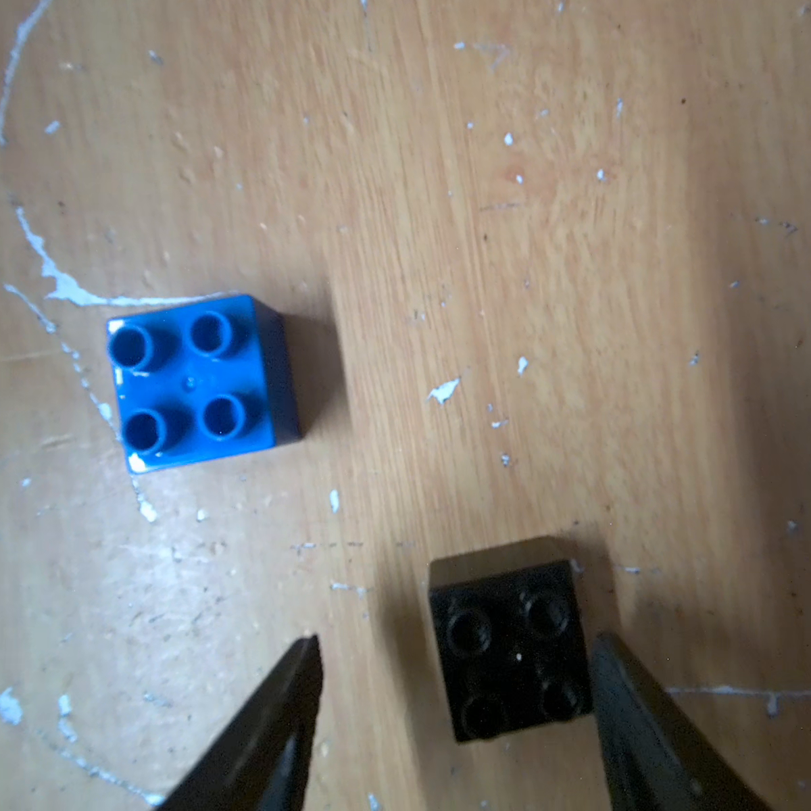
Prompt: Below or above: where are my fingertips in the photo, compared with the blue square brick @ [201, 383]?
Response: In the photo, the fingertips are below the blue square brick @ [201, 383].

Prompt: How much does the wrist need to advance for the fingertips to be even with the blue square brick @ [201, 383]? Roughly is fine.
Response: About 2 centimeters along the axis.

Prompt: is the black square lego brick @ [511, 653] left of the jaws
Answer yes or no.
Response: No.

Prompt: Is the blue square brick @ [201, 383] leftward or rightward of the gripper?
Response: Easy: left.

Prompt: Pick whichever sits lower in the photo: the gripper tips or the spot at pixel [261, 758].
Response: The spot at pixel [261, 758] is lower in the photo.

